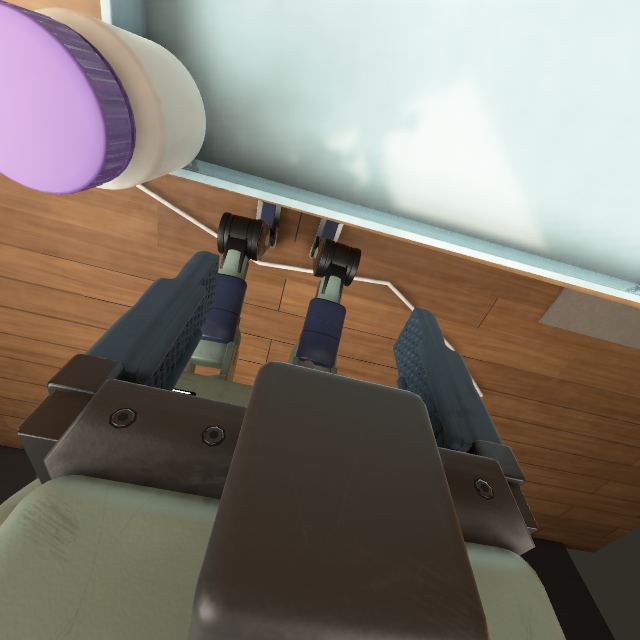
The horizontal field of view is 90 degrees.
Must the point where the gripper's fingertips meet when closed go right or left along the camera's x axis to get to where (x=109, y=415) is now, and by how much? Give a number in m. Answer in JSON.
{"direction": "left", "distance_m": 0.038}

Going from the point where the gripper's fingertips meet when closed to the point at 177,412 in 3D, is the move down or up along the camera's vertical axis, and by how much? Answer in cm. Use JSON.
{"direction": "down", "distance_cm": 2.7}

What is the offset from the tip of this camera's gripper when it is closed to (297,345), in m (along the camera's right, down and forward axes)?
(-0.037, 0.053, 0.417)

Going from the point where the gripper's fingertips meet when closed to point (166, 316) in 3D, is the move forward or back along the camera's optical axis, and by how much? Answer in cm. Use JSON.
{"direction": "back", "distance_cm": 5.5}

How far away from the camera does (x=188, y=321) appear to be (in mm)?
119

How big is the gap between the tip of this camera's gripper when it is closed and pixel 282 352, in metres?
1.179

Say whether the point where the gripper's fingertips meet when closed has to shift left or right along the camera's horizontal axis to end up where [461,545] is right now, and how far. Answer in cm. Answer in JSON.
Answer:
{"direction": "right", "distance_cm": 2.1}

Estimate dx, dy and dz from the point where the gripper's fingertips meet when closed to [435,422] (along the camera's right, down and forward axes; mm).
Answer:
(44, 43, -46)

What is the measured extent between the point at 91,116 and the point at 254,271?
1025 millimetres

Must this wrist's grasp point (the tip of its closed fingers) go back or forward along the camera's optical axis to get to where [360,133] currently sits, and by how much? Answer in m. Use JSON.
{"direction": "forward", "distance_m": 0.076}

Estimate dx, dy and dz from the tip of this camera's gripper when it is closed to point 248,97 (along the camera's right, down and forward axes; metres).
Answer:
(-0.047, -0.149, 0.066)

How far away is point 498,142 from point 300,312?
1002 mm

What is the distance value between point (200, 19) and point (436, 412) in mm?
268

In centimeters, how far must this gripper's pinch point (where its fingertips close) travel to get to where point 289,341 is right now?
113.9

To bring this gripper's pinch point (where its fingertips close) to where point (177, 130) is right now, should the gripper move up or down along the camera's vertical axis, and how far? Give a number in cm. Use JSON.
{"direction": "up", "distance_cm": 8.8}

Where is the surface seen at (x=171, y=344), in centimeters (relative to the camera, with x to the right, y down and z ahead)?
(-4.6, 0.8, 9.8)

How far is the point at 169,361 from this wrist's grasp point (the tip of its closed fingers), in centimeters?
7.3

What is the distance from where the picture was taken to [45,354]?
1.360 metres

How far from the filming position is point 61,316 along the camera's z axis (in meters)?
1.250

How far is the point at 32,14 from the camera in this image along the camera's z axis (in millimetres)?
101
